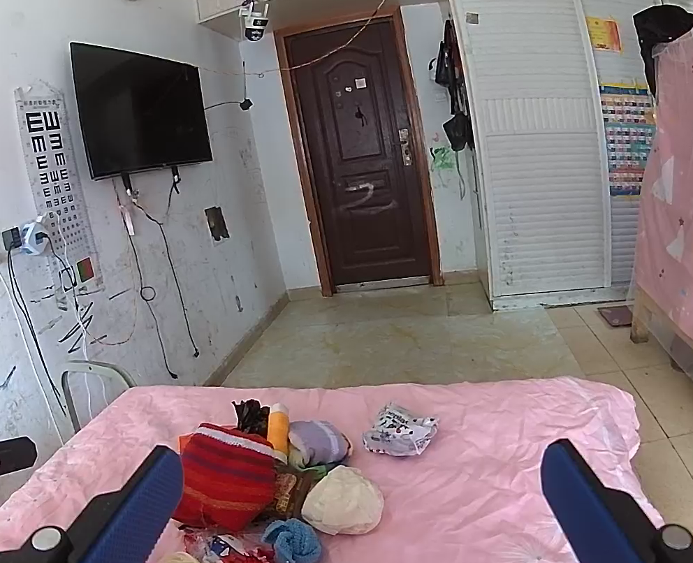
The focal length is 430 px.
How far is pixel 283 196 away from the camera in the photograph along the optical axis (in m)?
3.095

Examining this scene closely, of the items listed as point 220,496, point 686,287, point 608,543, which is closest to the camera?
point 608,543

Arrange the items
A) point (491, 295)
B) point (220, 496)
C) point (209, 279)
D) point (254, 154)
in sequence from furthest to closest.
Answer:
point (254, 154) → point (491, 295) → point (209, 279) → point (220, 496)

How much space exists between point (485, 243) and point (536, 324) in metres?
0.583

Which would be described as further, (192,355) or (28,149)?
(192,355)

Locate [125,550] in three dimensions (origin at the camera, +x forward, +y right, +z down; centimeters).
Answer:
(6.8, -4.7, 5.4)

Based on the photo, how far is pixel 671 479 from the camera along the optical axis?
964 millimetres

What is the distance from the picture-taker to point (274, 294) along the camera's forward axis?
308.1 cm

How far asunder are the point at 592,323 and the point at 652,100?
1.463 m

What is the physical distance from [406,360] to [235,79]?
2181 mm

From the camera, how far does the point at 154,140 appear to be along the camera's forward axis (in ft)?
5.604

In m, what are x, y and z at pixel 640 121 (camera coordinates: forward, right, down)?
(2.019, 1.746, -1.026)

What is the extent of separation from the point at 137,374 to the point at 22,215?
0.781 meters

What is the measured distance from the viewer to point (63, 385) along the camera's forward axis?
757mm

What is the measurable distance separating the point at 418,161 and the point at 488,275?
37.19 inches

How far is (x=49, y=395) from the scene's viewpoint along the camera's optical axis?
106.6 cm

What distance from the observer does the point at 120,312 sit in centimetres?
149.0

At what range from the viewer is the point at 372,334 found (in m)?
2.471

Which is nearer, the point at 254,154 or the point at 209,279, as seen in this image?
the point at 209,279

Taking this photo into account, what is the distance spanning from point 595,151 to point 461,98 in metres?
0.833

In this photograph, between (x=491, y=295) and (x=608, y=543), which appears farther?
(x=491, y=295)

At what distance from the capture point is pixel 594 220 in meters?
2.223

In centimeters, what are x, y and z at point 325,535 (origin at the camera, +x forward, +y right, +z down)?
(26.4, -1.6, 17.8)
